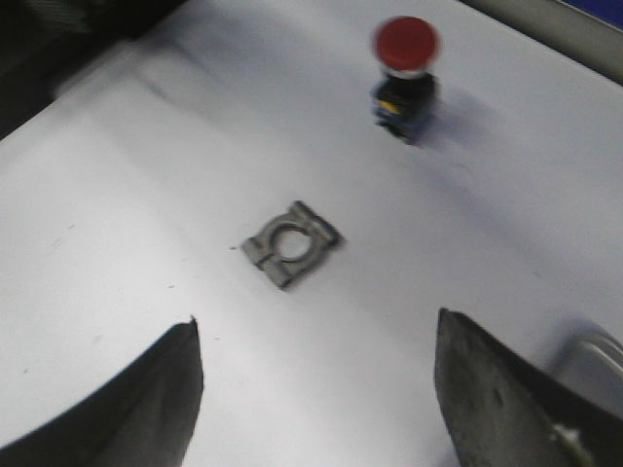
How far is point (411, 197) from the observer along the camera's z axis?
1.060ft

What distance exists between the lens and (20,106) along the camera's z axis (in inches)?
15.30

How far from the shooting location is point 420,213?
31.8cm

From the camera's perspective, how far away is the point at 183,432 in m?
0.101

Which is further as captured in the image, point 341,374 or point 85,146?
point 85,146

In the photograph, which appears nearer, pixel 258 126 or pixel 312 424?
pixel 312 424

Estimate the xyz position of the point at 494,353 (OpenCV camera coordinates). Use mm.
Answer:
(35, 25, 91)

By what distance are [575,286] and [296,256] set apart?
168 mm

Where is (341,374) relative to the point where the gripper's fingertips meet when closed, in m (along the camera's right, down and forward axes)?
(0.016, 0.057, 0.165)

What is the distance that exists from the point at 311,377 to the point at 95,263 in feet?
0.554

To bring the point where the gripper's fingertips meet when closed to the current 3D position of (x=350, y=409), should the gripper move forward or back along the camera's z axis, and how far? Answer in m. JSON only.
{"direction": "forward", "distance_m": 0.157}

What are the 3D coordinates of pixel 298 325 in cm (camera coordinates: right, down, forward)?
(-0.6, 6.4, 29.7)

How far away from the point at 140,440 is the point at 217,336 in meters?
0.224

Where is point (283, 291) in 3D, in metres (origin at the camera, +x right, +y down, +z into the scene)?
(-0.016, 0.044, 0.307)

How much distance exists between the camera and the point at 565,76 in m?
0.348

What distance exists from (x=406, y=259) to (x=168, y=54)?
0.265m

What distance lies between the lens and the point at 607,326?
27.5 centimetres

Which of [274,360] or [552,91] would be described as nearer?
[274,360]

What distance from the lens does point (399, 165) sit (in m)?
0.335

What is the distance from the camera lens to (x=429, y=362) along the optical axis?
279 mm

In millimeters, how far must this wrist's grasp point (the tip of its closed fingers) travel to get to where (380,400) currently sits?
175

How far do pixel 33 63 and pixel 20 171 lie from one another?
8.6 centimetres

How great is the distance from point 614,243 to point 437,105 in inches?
5.73

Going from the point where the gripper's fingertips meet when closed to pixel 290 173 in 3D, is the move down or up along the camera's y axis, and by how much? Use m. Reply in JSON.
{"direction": "up", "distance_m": 0.067}

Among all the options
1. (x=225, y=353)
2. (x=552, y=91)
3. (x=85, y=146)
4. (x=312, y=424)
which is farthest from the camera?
(x=85, y=146)

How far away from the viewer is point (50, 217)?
1.157 feet

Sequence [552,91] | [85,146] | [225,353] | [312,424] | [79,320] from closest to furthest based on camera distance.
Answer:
[312,424]
[225,353]
[79,320]
[552,91]
[85,146]
